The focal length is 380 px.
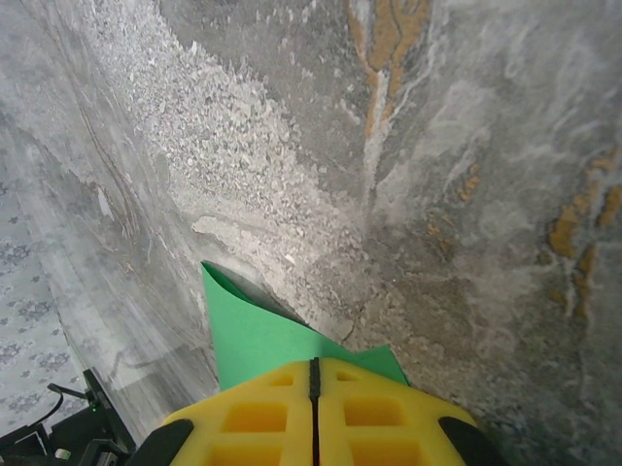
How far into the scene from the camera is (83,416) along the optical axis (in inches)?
19.52

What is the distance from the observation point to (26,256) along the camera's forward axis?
67.6 centimetres

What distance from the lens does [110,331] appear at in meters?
0.321

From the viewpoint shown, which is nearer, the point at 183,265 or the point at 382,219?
the point at 382,219

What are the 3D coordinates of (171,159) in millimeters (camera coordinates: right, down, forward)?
(-47, -24, 125)

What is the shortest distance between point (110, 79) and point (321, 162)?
116mm

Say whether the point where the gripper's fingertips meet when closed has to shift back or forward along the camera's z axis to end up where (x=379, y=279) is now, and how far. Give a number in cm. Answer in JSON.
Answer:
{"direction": "back", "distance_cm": 2.1}

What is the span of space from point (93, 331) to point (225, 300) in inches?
14.07

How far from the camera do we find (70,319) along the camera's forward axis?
1.822ft

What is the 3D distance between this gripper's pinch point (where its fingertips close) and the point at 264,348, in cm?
2.4

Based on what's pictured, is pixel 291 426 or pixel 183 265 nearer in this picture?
pixel 291 426

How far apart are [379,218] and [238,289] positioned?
64 mm

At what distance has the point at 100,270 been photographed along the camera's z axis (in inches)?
10.78

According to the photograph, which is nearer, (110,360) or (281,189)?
(281,189)

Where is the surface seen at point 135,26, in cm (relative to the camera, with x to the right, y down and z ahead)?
(-5.4, -6.4, 11.6)

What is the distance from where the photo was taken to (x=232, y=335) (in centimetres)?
12.5

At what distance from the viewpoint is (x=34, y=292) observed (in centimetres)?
69.6

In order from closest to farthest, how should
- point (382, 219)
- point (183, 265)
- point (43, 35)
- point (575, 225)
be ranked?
point (575, 225) < point (382, 219) < point (183, 265) < point (43, 35)

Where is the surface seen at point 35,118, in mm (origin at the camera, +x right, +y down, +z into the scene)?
(-209, -87, 284)

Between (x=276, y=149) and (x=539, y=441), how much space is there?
71mm

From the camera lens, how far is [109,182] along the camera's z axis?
0.615 ft

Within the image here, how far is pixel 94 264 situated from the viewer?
0.925ft

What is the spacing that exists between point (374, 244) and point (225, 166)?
50 millimetres

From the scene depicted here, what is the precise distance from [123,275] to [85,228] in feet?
0.240

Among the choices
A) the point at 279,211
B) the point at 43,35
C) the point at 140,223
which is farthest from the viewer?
the point at 43,35

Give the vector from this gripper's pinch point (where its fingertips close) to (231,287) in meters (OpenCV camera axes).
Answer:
(-0.026, -0.018, 0.025)

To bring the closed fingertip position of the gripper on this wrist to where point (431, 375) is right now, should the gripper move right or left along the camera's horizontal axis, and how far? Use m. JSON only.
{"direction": "right", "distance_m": 0.021}
